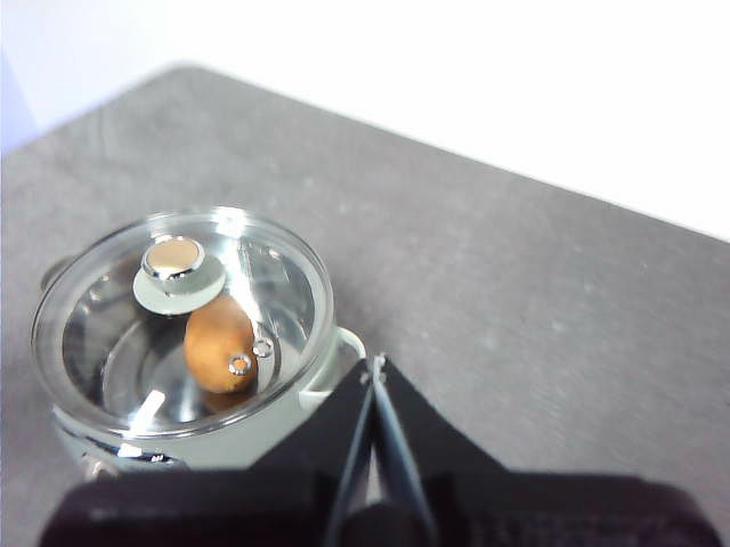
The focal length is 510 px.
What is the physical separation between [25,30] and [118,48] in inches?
12.32

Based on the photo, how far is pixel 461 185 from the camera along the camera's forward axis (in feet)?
2.602

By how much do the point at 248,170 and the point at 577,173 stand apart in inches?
19.82

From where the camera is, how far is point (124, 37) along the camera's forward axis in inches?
41.87

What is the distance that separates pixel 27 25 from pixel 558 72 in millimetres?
1201

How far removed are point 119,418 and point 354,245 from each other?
381 mm

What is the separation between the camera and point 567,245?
2.314 ft

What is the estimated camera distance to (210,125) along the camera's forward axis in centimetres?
87.4

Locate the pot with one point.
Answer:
[184,343]

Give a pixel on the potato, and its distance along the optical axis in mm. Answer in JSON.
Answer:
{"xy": [219, 337], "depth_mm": 444}

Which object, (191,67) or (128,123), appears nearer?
(128,123)

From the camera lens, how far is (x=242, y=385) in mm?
449

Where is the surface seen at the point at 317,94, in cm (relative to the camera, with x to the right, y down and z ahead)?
(-10.2, -32.3, 93.2)

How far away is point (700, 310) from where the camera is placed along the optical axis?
24.97 inches

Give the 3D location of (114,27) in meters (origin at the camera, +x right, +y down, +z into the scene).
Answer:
(-0.534, -0.503, 1.062)

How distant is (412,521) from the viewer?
0.262 ft

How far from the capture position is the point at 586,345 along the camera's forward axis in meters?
0.591

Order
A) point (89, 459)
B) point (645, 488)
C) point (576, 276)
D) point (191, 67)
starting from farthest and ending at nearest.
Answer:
point (191, 67)
point (576, 276)
point (89, 459)
point (645, 488)

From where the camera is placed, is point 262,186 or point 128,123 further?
point 128,123
